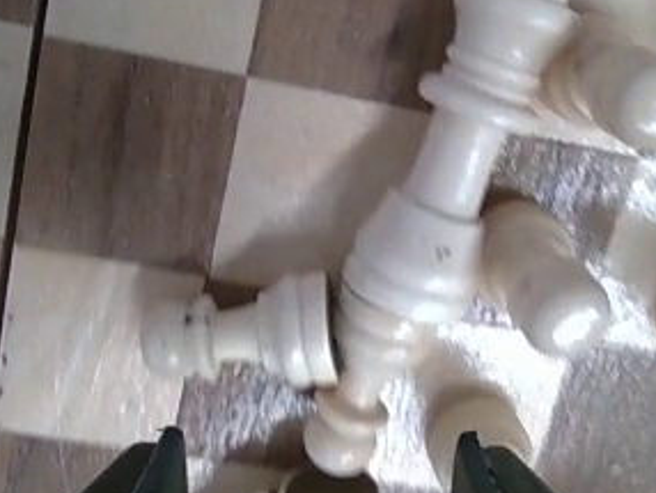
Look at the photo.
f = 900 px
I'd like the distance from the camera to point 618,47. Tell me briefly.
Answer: That's 0.111 m.
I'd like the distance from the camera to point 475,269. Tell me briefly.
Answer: That's 0.124 m.
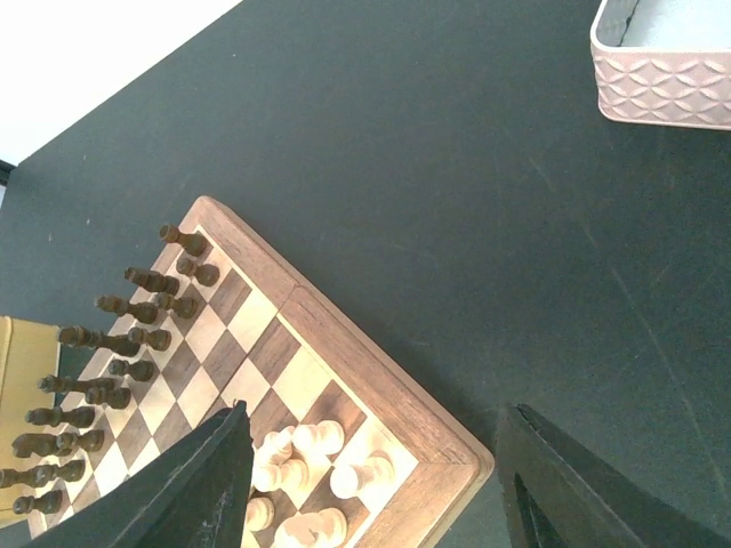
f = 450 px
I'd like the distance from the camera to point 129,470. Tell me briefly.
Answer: That's 0.300 m.
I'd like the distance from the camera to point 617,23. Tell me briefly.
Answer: That's 0.216 m.
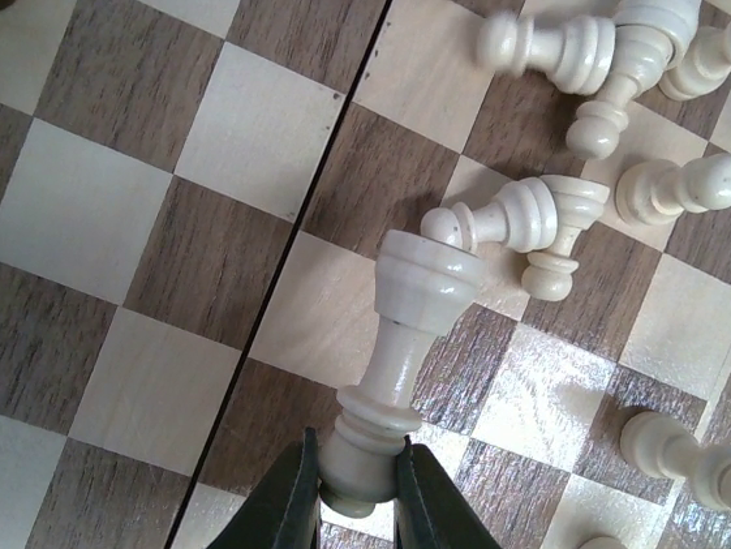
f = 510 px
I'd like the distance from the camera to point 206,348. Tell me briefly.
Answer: That's 0.112 m.
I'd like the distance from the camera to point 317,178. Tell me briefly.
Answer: That's 0.114 m.
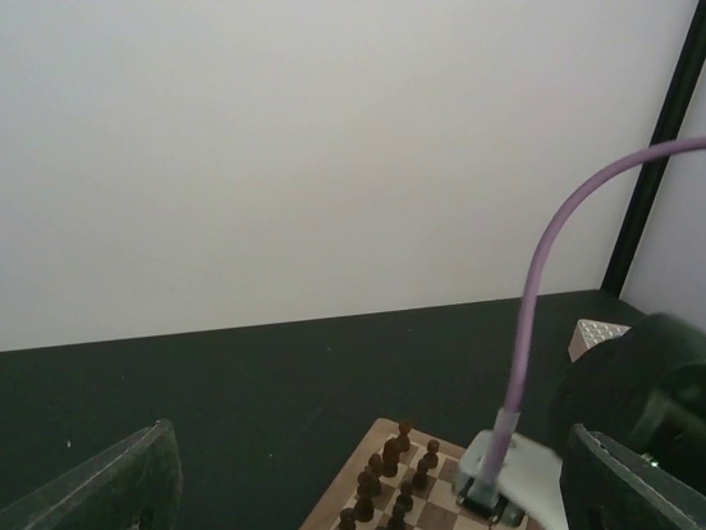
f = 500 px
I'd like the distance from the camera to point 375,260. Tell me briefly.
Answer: That's 0.811 m.
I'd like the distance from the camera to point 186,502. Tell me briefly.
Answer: That's 0.451 m.
